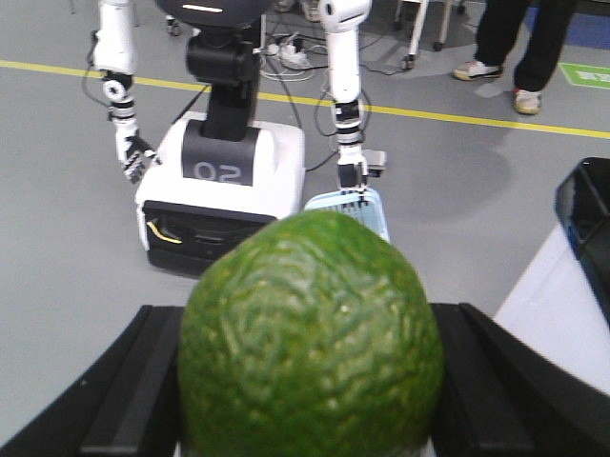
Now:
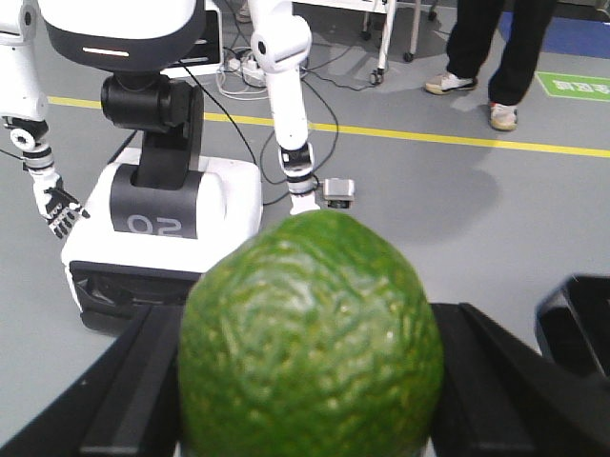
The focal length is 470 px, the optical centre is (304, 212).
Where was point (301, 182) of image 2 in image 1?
[350, 133]
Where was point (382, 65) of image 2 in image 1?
[414, 51]
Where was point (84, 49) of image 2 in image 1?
[183, 5]
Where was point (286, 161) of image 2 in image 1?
[338, 114]
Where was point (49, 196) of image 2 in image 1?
[129, 144]
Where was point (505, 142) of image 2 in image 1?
[528, 124]
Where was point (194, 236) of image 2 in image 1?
[250, 184]
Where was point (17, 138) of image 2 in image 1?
[109, 89]
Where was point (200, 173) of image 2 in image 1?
[258, 129]
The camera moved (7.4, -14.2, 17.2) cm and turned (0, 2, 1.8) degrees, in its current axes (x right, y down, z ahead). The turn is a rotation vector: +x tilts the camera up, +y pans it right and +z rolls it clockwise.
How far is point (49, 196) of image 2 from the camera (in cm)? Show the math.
Same point in image 1: (129, 144)
Lens distortion: small
Corrected for the turn = (129, 144) rotated by (0, -2, -1.8) degrees = (108, 149)
Disparity in x = 108 − 49 = 59 px
Pixels from centre = 108 − 304 = -196 px
Depth = (focal length × move right − pixels from centre × move ahead) ÷ disparity = (470 × 7.4 − (-196) × 17.2) ÷ 59 = (3478 − (-3371.2)) ÷ 59 = 6849.2 ÷ 59 = 116.1 cm
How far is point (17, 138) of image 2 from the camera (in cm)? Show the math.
Same point in image 1: (109, 89)
Lens distortion: small
Corrected for the turn = (109, 89) rotated by (0, -2, -1.8) degrees = (86, 94)
Disparity in x = 86 − 17 = 69 px
Pixels from centre = 86 − 304 = -218 px
Depth = (focal length × move right − pixels from centre × move ahead) ÷ disparity = (470 × 7.4 − (-218) × 17.2) ÷ 69 = (3478 − (-3749.6)) ÷ 69 = 7227.6 ÷ 69 = 104.7 cm
